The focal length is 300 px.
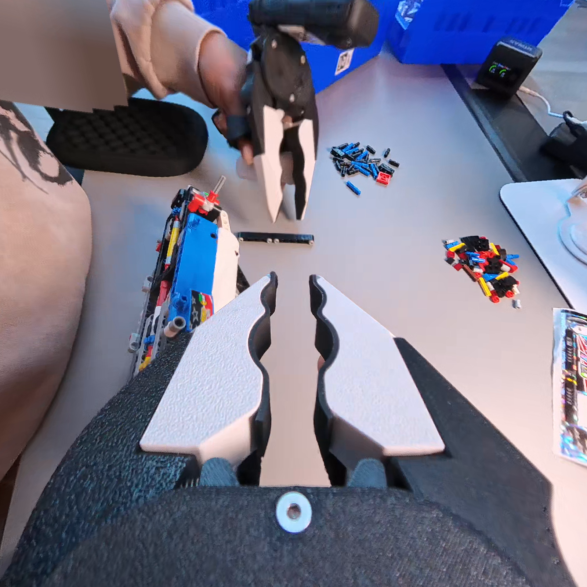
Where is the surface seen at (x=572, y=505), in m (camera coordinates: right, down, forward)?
(0.235, 0.180, 0.240)

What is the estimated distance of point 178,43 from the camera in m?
0.308

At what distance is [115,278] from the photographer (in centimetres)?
30.3

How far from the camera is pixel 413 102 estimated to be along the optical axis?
506mm

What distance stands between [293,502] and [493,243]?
413 mm

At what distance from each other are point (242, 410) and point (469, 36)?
2.429 feet

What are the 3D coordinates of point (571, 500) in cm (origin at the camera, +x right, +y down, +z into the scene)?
(23.6, 17.7, 24.2)

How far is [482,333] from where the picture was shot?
1.021 ft

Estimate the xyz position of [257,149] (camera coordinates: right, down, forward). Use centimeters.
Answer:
(-3.4, -13.3, 28.4)

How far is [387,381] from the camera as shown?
78 millimetres

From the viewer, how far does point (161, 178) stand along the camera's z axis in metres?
0.374

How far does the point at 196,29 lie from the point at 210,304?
0.289 meters

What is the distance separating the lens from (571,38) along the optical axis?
2.371m

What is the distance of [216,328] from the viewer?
98 millimetres

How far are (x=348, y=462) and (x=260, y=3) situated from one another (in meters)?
0.352

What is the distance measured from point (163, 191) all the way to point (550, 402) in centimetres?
47.3

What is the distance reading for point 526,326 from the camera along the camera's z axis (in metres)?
0.320

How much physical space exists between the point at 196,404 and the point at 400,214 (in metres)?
0.372
